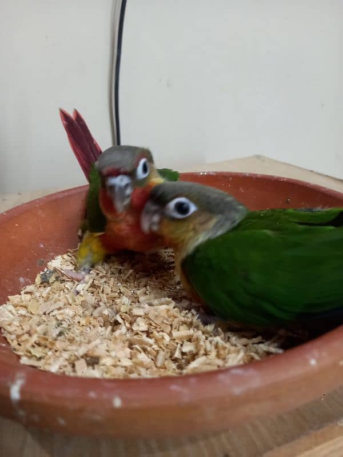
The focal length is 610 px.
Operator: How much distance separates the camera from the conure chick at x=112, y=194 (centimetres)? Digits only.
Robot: 41.5
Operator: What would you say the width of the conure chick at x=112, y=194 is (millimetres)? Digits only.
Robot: 67
